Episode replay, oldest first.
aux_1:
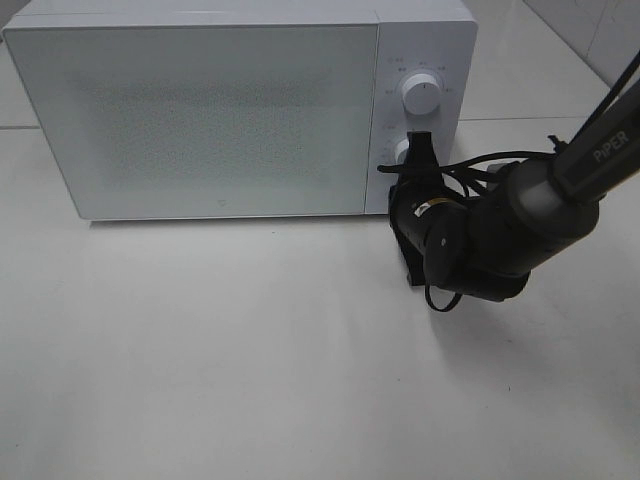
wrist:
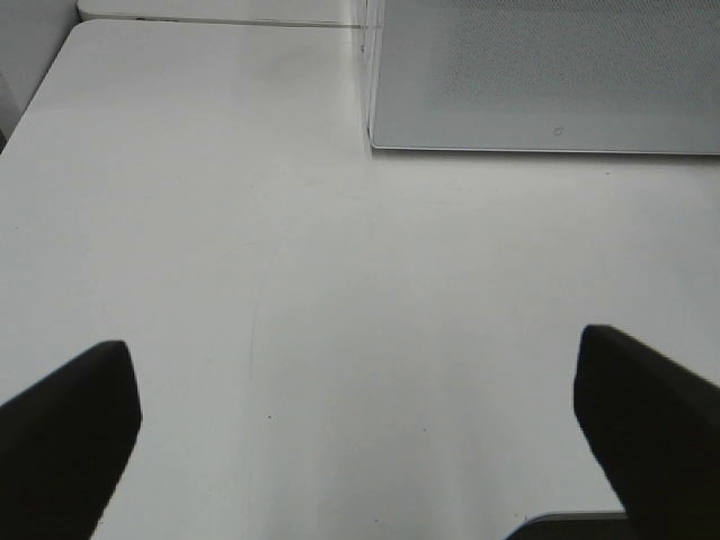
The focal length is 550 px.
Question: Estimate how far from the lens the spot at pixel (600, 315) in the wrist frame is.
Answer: 43.0 centimetres

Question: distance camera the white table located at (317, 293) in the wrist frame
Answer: 43.2 centimetres

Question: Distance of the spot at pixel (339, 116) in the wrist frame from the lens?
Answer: 57.9 centimetres

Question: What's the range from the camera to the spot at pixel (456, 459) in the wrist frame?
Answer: 35.5 centimetres

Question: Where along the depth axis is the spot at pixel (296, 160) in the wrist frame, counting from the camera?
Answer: 53.2 centimetres

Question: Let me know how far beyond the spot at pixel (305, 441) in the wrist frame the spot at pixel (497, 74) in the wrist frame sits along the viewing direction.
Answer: 11.9 centimetres

